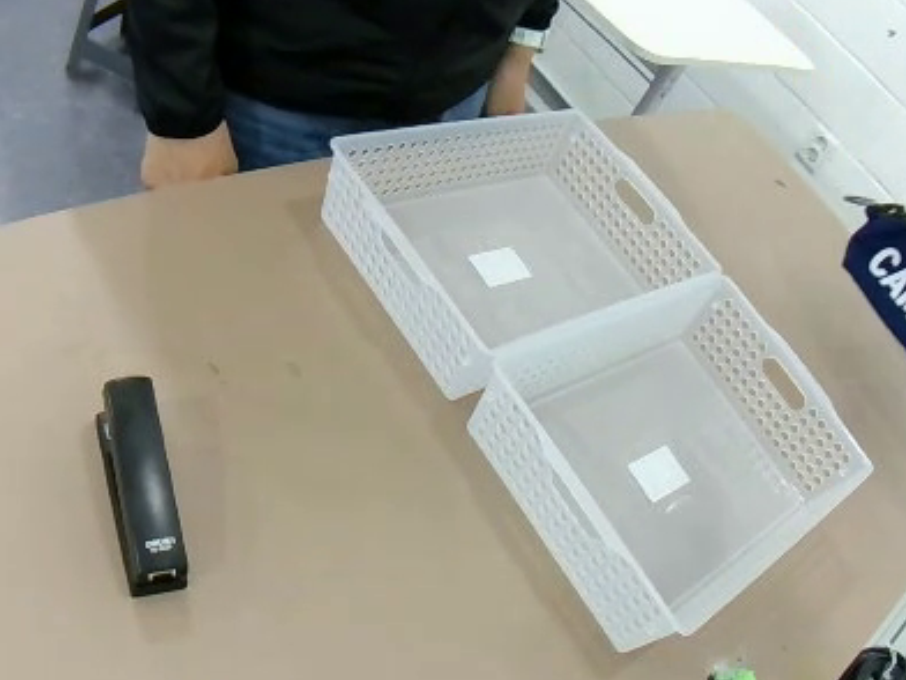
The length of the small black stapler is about 11.7 cm.
